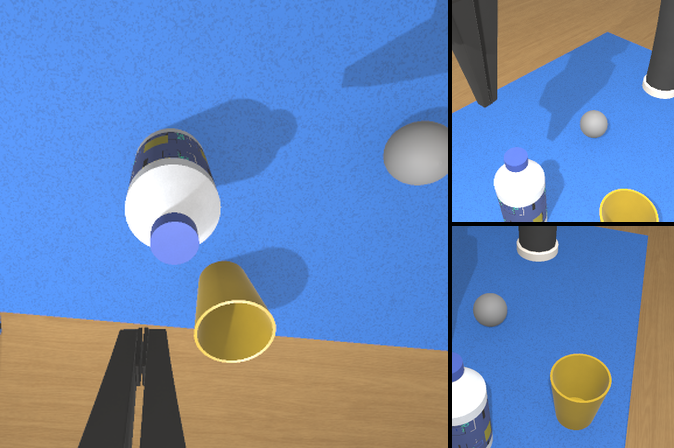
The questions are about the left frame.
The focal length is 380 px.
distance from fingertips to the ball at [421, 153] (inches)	11.7
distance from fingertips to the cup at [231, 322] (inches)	11.4
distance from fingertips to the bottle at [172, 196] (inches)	4.7
